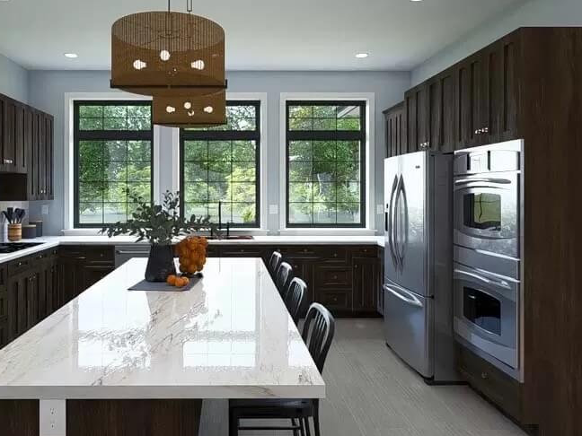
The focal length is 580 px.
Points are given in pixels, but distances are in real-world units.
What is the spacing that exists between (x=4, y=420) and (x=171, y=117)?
2714mm

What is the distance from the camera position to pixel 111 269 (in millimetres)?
6201

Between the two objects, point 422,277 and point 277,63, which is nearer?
point 422,277

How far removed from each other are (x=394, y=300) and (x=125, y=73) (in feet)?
11.5

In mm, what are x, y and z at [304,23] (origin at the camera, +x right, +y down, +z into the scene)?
(113, -1687, 4984)

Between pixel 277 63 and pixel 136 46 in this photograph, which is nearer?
pixel 136 46

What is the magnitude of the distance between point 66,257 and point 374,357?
3.39 metres

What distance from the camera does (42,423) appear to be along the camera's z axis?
162 cm

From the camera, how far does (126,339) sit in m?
2.11

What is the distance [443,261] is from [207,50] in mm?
2739

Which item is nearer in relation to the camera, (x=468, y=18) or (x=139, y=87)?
(x=139, y=87)

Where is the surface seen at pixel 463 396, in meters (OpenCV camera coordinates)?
(1.18, 1.23, 4.25)

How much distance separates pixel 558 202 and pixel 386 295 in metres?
2.30

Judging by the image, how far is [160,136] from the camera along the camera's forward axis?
684 cm

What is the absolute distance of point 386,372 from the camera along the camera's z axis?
4.73 meters

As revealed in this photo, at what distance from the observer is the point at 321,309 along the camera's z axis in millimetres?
2564

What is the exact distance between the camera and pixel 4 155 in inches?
201

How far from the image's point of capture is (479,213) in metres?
3.98

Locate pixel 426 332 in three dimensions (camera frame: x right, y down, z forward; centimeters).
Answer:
(99, 85, 451)

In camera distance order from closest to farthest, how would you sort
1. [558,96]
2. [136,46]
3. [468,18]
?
[136,46] → [558,96] → [468,18]

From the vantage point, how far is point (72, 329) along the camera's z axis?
7.38 ft

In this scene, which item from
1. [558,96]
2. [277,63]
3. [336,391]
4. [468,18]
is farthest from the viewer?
[277,63]

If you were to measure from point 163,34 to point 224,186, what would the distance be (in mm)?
4837
